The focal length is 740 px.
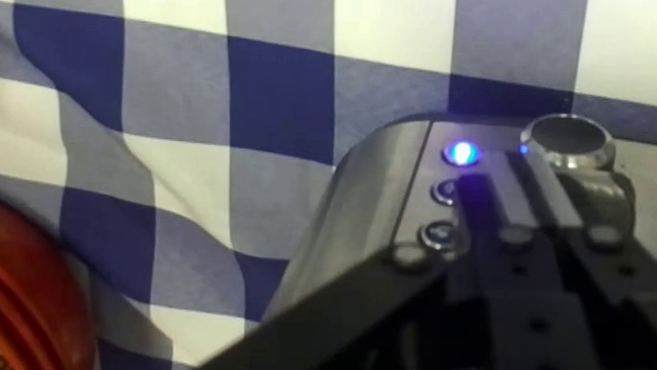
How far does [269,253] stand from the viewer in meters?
0.296

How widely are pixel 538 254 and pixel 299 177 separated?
0.160 m

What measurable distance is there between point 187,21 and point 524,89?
11.9cm

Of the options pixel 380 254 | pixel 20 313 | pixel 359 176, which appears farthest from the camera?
pixel 20 313

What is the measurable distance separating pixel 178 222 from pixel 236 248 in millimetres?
27

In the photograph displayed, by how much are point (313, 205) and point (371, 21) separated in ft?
0.250

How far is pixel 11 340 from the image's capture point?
27.5 cm

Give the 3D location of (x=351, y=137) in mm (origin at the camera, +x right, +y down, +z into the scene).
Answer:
(8, -17, 261)

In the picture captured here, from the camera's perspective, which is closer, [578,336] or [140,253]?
[578,336]

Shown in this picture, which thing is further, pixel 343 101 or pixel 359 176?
pixel 343 101

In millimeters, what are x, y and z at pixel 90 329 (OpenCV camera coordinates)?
(-98, 59, 320)

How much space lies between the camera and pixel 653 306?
10.1 centimetres

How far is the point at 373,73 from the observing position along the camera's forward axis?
0.808 feet

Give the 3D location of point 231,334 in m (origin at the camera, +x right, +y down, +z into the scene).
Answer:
(-0.041, 0.063, 0.323)

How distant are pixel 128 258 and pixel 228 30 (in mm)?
117

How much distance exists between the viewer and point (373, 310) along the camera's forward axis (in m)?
0.109

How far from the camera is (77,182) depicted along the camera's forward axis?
1.027 ft

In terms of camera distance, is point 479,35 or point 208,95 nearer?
point 479,35

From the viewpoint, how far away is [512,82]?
0.232 metres

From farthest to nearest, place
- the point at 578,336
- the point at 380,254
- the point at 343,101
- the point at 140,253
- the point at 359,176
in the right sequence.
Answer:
the point at 140,253 > the point at 343,101 > the point at 359,176 > the point at 380,254 > the point at 578,336

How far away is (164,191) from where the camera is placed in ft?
0.991

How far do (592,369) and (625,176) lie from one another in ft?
0.336

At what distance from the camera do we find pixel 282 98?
26.3 cm
